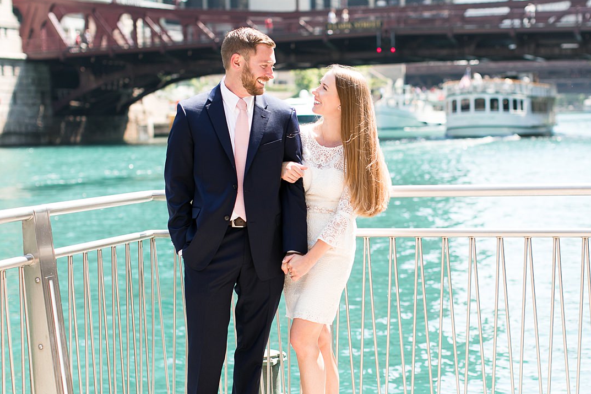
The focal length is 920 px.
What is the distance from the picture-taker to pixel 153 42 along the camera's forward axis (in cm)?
6993

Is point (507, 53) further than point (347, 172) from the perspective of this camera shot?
Yes

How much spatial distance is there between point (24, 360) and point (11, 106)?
66.1 metres

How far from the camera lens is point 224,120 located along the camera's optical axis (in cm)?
420

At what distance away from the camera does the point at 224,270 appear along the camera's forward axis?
4.22 metres

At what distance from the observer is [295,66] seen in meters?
60.2

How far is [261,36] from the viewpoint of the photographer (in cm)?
411

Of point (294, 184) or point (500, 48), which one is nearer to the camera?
point (294, 184)

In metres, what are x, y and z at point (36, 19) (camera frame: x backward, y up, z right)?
(-74.49, 14.23, -20.74)

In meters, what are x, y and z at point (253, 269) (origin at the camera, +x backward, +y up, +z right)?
(-4.30, -0.34, -0.20)

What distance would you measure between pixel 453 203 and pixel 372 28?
2614 centimetres

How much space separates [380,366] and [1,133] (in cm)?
5893

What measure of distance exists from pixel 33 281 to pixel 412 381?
187 cm

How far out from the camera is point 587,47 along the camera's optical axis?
52497 millimetres

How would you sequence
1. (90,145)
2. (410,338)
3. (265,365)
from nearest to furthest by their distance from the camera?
1. (265,365)
2. (410,338)
3. (90,145)

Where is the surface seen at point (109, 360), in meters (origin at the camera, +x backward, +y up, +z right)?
(-4.94, -0.87, -0.99)

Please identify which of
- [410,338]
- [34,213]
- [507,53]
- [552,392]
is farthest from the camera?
[507,53]

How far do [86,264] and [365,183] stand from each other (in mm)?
1442

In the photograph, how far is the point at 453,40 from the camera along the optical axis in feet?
176

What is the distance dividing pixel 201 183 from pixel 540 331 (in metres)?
10.4

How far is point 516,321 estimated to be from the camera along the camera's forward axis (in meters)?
13.9

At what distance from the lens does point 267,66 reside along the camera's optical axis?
4.15 metres

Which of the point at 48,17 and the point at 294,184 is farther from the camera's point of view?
the point at 48,17
